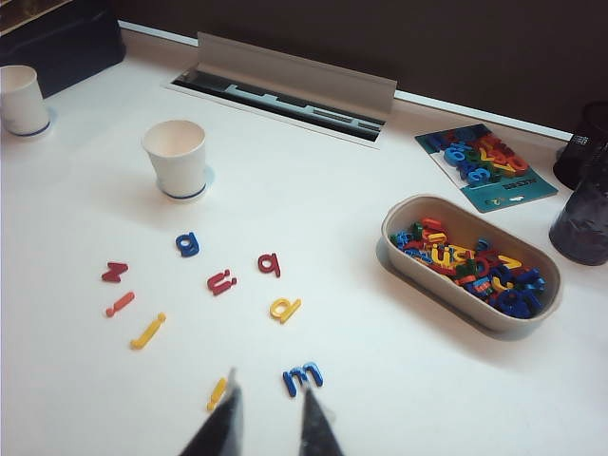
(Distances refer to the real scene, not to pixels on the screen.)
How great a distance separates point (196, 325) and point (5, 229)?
271 millimetres

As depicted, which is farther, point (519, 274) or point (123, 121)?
point (123, 121)

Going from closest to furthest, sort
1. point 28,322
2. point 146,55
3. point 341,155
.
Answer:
1. point 28,322
2. point 341,155
3. point 146,55

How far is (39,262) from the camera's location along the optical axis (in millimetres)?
478

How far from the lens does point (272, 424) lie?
37.5 centimetres

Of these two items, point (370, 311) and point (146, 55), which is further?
point (146, 55)

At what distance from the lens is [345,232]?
53.4 cm

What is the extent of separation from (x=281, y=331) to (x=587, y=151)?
18.88 inches

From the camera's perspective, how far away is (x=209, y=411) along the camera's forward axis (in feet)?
1.24

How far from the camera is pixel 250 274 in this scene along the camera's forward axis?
48.2cm

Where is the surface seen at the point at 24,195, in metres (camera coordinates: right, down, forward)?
(-0.360, -0.040, 0.548)

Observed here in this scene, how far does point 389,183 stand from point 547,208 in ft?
0.70

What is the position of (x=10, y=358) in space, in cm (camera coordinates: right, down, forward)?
(-27.8, 12.3, 40.2)

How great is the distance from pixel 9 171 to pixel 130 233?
213 millimetres

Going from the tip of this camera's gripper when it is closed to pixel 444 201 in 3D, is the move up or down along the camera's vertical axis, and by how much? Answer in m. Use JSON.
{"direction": "up", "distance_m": 0.066}

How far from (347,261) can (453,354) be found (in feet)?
0.49

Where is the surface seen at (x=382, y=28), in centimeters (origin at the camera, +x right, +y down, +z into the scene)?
(11.3, -30.7, 67.5)

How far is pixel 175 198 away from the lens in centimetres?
55.1

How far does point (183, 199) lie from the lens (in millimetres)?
550

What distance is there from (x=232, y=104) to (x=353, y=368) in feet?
1.60

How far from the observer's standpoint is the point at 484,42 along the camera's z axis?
631 mm

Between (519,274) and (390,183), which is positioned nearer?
(519,274)

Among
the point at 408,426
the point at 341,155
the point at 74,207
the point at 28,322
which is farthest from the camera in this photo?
the point at 341,155

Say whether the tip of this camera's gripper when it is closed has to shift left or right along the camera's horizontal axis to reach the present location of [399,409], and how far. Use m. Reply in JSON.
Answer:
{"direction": "right", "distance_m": 0.090}

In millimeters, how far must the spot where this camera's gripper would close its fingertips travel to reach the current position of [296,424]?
311

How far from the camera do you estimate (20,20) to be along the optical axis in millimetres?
668

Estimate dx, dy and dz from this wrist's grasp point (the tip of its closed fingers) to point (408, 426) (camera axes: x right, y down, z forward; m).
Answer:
(0.095, 0.137, 0.284)
